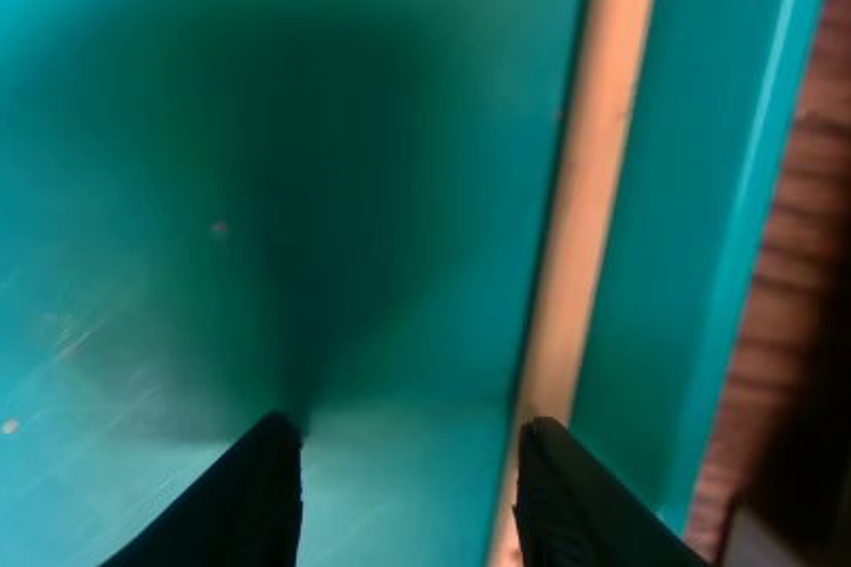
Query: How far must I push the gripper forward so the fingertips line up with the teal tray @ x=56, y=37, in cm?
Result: Still 1.5 cm.
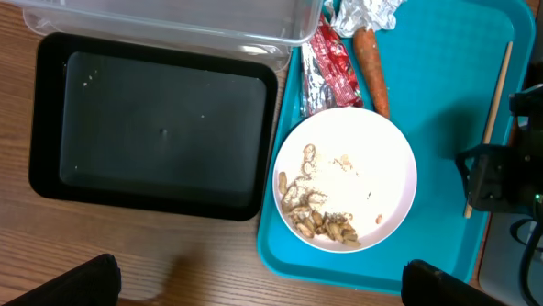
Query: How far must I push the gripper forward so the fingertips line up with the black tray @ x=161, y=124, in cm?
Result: Still 29.1 cm.
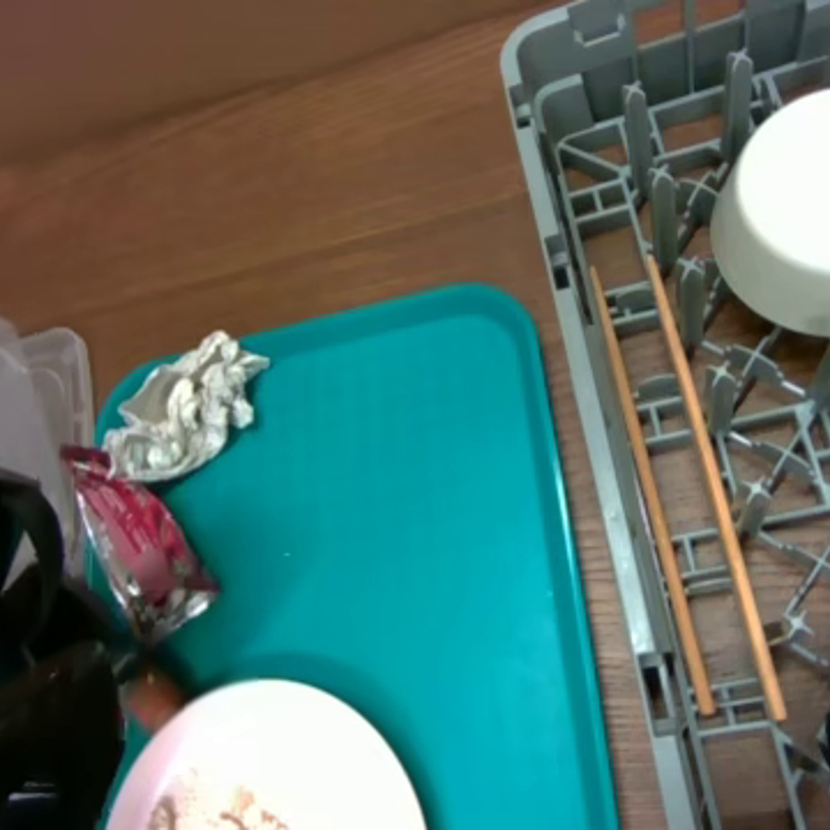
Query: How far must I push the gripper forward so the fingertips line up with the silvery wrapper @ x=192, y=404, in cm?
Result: Still 35.0 cm.
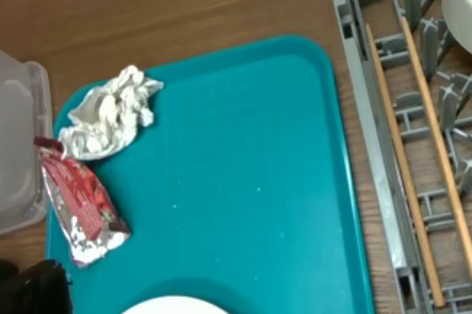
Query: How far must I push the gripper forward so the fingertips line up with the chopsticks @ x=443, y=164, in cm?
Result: Still 24.5 cm.
